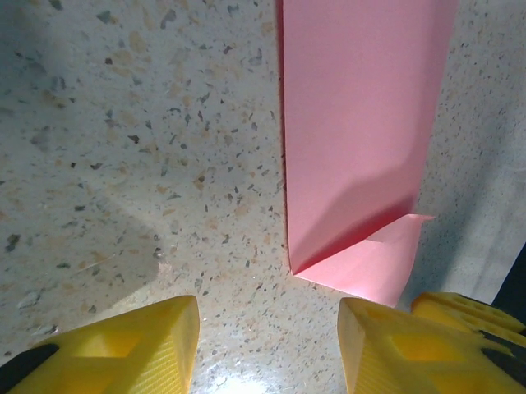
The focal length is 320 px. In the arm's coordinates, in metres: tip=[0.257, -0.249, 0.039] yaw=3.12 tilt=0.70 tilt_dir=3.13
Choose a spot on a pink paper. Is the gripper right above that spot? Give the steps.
Pink paper: pixel (364, 61)
Going straight down, the gripper lands at: (216, 266)
Error right in the picture: about 0.070 m
Error up in the picture: about 0.064 m
Picture right, in the arm's axes = (cos(yaw), sin(yaw)) = (cos(3.12), sin(3.12)) = (-1.000, 0.022)
Picture up, in the arm's axes = (-sin(yaw), cos(yaw)) = (-0.022, -1.000)
Move = error right * picture right + error up * picture up = 0.070 * (-1.000, 0.022) + 0.064 * (-0.022, -1.000) = (-0.071, -0.062) m
Goal = tip + move = (0.257, -0.249) + (-0.071, -0.062) = (0.186, -0.311) m
Length of the move = sqrt((-0.071)^2 + (-0.062)^2) = 0.094 m
Lined up (within 0.02 m)? 0.094 >= 0.02, so no
